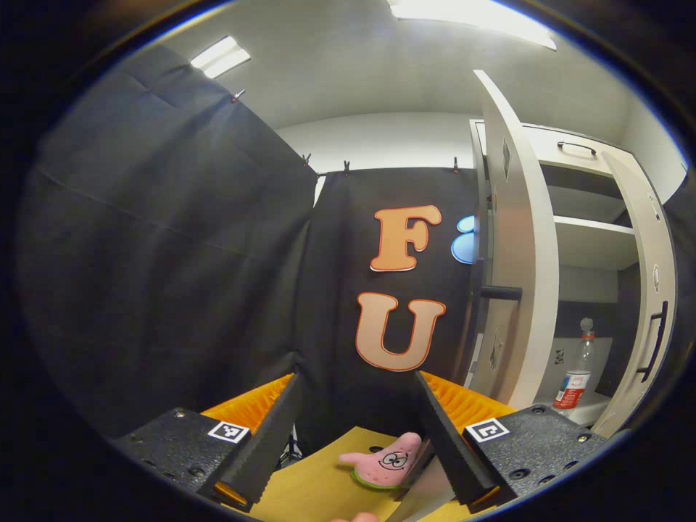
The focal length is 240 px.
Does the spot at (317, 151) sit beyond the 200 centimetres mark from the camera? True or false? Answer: false
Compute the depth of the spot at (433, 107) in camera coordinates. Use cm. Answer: 131.6 centimetres
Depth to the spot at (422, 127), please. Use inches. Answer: 48.2 inches
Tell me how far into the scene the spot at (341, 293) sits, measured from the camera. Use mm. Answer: 910 millimetres
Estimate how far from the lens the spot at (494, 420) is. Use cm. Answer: 6.3 centimetres
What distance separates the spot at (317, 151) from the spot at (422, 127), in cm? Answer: 75.0 centimetres
